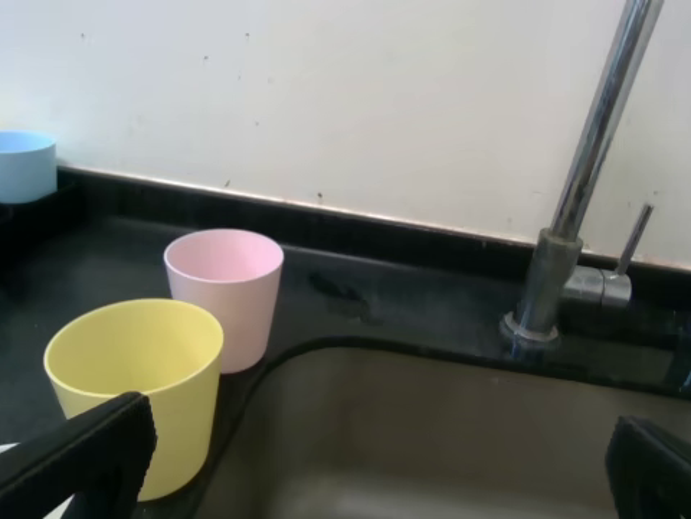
**Question:** In normalised coordinates running from -1 at the right edge to +1 at the left edge, is the pink cup at column 225, row 261's horizontal coordinate negative or positive?
**Answer:** positive

**Question:** Which way should the pink cup at column 225, row 261 be pushed to move it toward the nearest side edge of the photo, left or right?
**Answer:** left

**Question:** After turning this image 90 degrees to the left, is the yellow cup at column 141, row 346 in the bottom or top half?
**Answer:** bottom

